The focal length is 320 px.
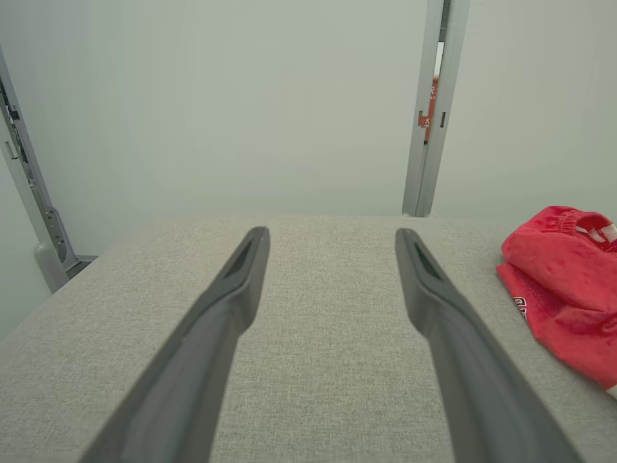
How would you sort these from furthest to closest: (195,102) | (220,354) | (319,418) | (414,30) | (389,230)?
(195,102)
(414,30)
(389,230)
(319,418)
(220,354)

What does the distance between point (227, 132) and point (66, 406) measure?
62.8 centimetres

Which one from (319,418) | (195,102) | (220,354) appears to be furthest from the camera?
(195,102)

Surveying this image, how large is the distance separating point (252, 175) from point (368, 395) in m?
0.643

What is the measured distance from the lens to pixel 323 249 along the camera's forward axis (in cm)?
40.0

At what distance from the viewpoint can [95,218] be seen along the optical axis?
0.881m

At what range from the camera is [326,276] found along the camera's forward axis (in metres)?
0.350

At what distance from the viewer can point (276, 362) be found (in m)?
0.257

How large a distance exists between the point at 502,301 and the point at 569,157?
0.641 m

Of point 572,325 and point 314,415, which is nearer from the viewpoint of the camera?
point 314,415

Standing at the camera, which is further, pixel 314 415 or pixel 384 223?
pixel 384 223

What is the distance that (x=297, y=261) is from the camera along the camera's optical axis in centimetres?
37.9

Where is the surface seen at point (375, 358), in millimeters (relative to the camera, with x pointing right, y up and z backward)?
(55, -104, -257)

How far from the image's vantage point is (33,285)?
2.134ft

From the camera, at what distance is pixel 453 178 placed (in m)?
0.758

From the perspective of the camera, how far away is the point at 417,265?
8.7cm

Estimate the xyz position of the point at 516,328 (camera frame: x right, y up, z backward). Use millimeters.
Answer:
(188, -89, -277)

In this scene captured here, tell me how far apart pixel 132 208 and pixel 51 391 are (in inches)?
27.52

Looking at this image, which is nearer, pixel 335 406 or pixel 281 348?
pixel 335 406

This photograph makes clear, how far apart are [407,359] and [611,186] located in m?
0.865

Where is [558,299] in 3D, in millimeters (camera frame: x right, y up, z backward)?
(226, -62, -272)

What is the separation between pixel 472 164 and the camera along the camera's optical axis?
73.8cm

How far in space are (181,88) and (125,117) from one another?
0.534ft
